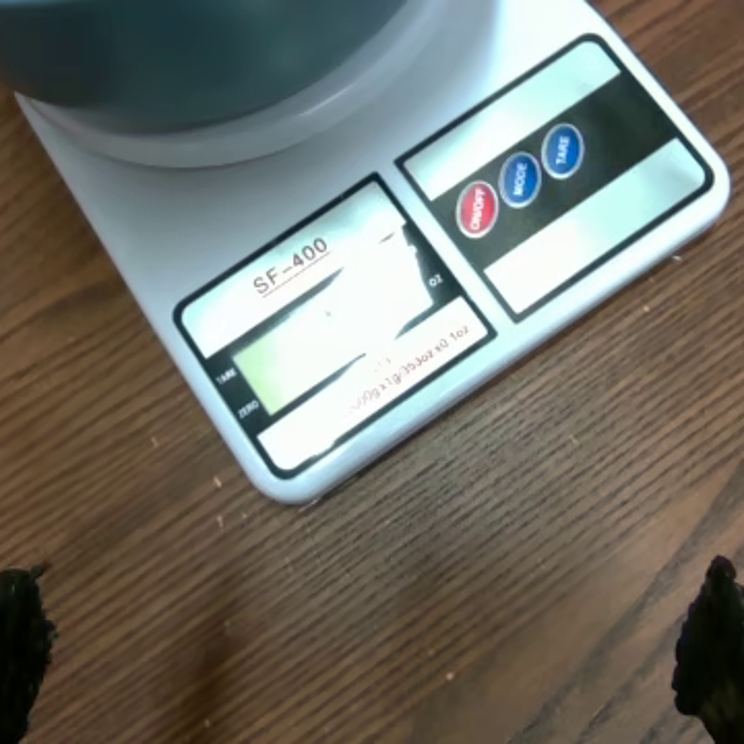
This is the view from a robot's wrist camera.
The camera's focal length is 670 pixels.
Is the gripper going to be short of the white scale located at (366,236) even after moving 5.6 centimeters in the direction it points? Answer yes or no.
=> yes
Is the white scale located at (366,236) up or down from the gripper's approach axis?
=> up
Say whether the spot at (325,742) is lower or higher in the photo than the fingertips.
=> lower
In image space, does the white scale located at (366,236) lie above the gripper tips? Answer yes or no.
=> yes
